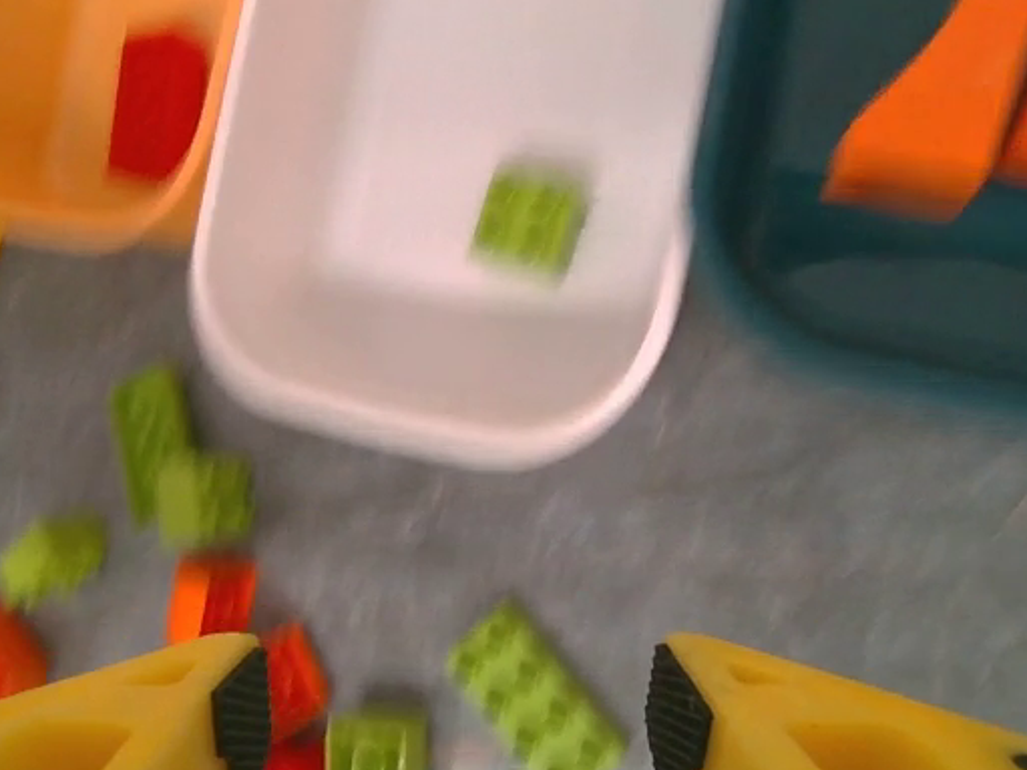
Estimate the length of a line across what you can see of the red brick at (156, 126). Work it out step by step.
True size: about 6.8 cm
Opposite edges: (149, 182), (169, 26)
Size in pixels = sqrt((169 - 149)^2 + (182 - 26)^2) = 157 px
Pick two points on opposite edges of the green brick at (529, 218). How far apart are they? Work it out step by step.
True size: about 3.5 cm
Opposite edges: (483, 205), (580, 232)
Size in pixels = sqrt((580 - 483)^2 + (232 - 205)^2) = 101 px
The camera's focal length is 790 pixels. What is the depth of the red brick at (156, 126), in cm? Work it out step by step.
Distance from the camera = focal length * true size / size in pixels = 790 * 6.8 / 157 = 34.2 cm
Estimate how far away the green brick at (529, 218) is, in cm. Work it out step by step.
Distance from the camera = focal length * true size / size in pixels = 790 * 3.5 / 101 = 27.4 cm
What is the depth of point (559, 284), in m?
0.285
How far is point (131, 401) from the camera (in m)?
0.345
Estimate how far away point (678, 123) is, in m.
0.272
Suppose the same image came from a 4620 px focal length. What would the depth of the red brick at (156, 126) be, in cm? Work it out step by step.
Distance from the camera = focal length * true size / size in pixels = 4620 * 6.8 / 157 = 200.1 cm
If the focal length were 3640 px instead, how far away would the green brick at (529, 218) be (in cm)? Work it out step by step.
Distance from the camera = focal length * true size / size in pixels = 3640 * 3.5 / 101 = 126.1 cm
